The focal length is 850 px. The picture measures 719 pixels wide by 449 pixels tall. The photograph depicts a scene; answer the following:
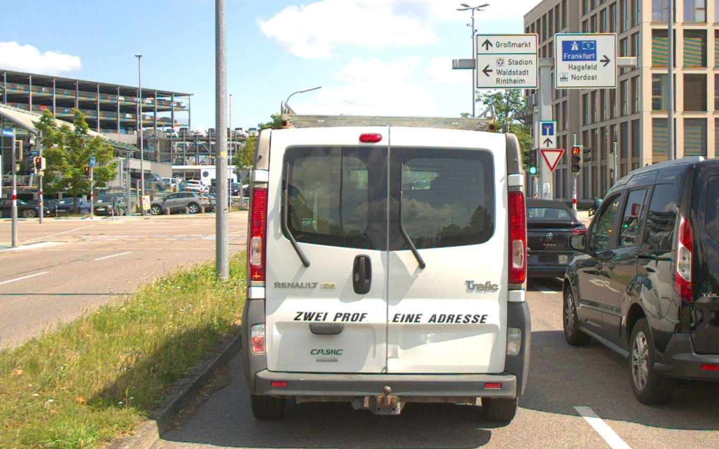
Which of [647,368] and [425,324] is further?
[647,368]

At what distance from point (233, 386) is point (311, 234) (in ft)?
7.26

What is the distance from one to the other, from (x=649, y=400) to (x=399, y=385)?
7.98 ft

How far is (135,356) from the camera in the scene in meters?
7.00

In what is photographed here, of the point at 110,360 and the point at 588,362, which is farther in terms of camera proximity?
the point at 588,362

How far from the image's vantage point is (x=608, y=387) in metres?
7.01

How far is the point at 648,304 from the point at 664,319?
55 cm

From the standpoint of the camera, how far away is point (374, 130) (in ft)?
21.3

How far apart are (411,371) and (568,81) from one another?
80.6 feet

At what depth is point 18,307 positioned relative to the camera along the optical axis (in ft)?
40.7

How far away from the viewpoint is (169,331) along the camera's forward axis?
26.1ft

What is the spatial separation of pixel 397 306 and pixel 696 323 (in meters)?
2.11

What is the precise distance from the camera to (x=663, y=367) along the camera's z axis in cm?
613

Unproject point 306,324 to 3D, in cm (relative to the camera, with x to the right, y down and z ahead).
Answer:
(-32, 58, 526)

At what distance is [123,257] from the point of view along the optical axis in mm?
22325

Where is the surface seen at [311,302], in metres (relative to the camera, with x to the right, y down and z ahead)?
(-0.30, 0.46, 5.26)

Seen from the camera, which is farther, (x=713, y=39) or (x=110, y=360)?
(x=713, y=39)

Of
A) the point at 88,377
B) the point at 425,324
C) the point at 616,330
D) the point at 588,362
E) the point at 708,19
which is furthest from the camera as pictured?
the point at 708,19

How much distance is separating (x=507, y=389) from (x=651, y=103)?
227ft

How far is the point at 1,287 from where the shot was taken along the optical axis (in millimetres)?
15557

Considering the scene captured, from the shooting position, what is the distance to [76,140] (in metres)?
57.1

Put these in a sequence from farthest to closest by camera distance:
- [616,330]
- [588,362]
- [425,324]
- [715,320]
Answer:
1. [588,362]
2. [616,330]
3. [715,320]
4. [425,324]

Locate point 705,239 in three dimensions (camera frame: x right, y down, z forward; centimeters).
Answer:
(240, 10, 583)
